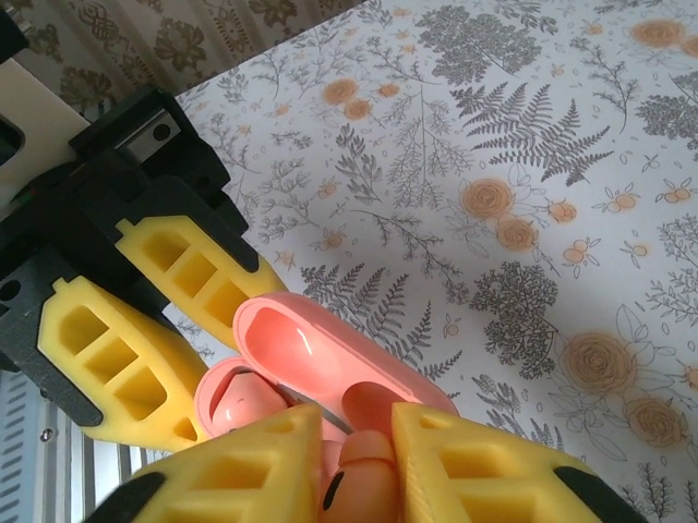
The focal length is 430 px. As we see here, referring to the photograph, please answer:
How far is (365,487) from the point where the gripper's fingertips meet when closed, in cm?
2.1

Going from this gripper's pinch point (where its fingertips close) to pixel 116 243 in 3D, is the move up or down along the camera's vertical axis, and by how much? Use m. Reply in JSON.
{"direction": "up", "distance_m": 0.040}

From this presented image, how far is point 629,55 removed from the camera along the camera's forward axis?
386mm

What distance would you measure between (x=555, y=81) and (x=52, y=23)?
0.57 m

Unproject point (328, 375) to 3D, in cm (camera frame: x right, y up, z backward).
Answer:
(-0.5, -2.5, -9.5)

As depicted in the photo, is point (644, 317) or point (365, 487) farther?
point (644, 317)

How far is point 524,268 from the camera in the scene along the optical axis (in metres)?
0.31

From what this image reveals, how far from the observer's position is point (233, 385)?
0.10m

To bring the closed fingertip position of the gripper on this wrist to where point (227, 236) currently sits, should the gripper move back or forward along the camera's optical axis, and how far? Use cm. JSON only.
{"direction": "forward", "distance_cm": 2.6}

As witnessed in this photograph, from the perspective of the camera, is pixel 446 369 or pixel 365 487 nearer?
pixel 365 487

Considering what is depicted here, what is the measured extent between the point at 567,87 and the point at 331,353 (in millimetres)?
396

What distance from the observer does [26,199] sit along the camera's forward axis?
121mm

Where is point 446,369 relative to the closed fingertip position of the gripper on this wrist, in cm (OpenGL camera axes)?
(6.2, -3.8, -19.3)

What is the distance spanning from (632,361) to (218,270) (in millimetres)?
260

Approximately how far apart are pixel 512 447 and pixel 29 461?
402 millimetres

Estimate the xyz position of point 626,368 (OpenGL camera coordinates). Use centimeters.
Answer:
(16.8, -6.6, -25.9)

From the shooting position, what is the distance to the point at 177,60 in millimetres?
583

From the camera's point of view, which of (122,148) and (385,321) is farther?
(385,321)

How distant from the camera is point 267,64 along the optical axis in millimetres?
527

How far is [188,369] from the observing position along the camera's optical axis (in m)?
0.12

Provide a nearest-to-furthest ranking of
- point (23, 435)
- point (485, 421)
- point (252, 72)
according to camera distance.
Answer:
point (485, 421)
point (23, 435)
point (252, 72)

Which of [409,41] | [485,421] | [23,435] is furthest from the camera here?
[409,41]

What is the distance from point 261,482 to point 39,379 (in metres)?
0.07

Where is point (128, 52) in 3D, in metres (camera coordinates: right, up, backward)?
(-0.294, 0.274, -0.553)

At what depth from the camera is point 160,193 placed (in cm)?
12.0

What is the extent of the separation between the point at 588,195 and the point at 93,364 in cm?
33.8

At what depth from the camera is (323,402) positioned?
0.315 ft
